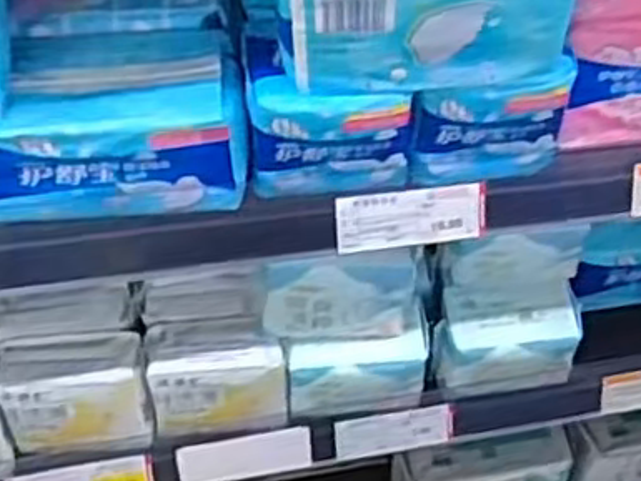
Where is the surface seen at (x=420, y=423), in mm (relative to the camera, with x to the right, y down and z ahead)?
(83, 148, 831)

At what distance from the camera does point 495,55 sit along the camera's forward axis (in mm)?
550

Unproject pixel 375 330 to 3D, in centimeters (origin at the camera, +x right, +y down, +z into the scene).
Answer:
(4.2, 6.6, 75.9)

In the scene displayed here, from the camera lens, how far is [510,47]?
54.6 cm

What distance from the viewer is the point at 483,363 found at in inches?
31.11

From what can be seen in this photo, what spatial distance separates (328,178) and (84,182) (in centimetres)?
14.1

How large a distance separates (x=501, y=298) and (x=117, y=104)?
1.160 ft

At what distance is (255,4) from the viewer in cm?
60.8

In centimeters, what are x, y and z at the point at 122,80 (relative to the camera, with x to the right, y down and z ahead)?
(-11.2, -9.3, 59.7)

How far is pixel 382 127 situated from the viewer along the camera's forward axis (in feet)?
1.91

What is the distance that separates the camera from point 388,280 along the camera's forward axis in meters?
0.71

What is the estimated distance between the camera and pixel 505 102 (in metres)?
0.58

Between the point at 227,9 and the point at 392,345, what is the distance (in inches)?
11.26

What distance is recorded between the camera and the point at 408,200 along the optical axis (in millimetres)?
639

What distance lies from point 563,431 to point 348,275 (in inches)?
15.32

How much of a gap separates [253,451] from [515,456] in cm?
28.8

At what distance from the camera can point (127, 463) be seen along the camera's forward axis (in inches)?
32.57
